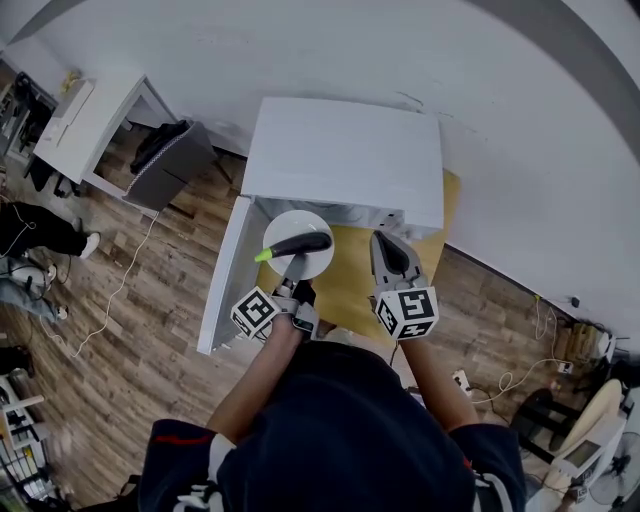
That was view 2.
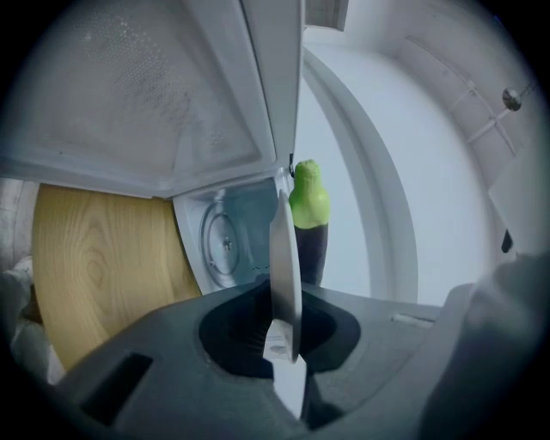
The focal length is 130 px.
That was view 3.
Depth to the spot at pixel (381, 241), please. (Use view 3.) 53.9cm.
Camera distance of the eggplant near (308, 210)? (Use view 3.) 9.7cm.
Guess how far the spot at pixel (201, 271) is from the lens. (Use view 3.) 23.9cm.
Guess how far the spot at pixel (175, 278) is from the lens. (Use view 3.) 20.4cm.
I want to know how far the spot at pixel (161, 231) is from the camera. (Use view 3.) 19.8cm.
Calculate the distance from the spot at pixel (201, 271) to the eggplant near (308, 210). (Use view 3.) 25.8cm.
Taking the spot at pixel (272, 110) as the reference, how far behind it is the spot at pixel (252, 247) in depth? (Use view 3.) 42.8cm.
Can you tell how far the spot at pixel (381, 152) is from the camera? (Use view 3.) 49.4cm.
